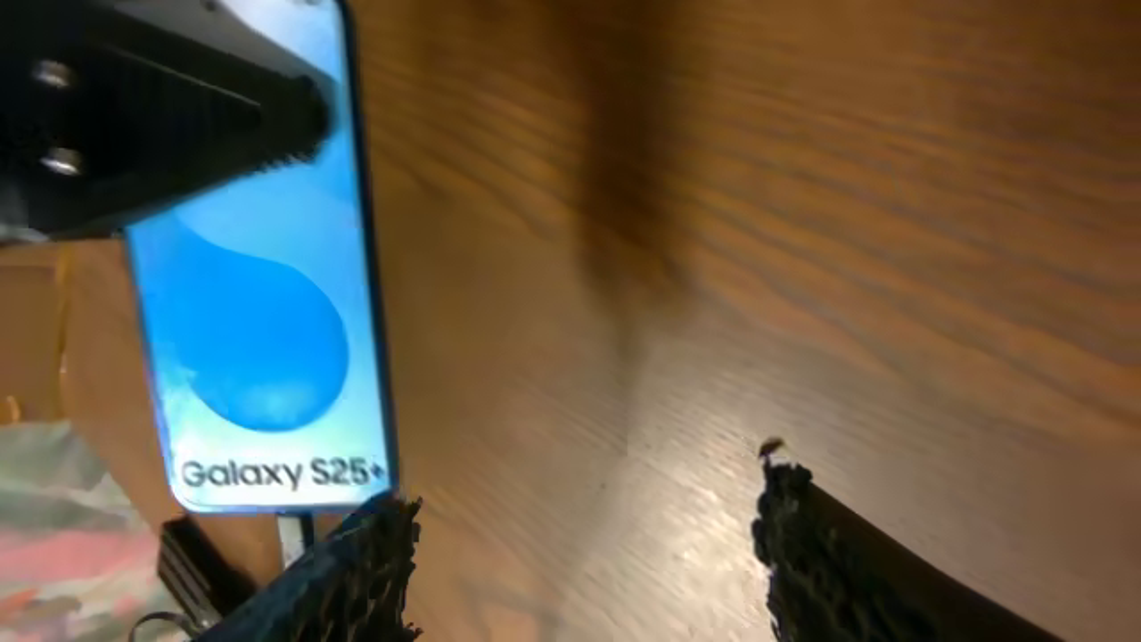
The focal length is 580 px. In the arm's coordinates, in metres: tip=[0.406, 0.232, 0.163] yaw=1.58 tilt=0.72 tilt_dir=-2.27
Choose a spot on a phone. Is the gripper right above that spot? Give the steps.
Phone: at (255, 266)
Going straight down, the gripper lands at: (798, 412)
Error right in the image ~ -0.116 m
Error up in the image ~ 0.051 m
Image right, in the arm's axes = (cos(yaw), sin(yaw)) = (cos(1.58), sin(1.58)) = (-0.009, 1.000)
Image up, in the arm's axes = (-sin(yaw), cos(yaw)) = (-1.000, -0.009)
Move = error right * image right + error up * image up = -0.116 * (-0.009, 1.000) + 0.051 * (-1.000, -0.009) = (-0.050, -0.116) m
Goal = tip + move = (0.406, 0.232) + (-0.050, -0.116) = (0.356, 0.116) m
Length of the move = sqrt((-0.050)**2 + (-0.116)**2) = 0.126 m
Lined up (within 0.02 m)? 0.126 >= 0.02, so no
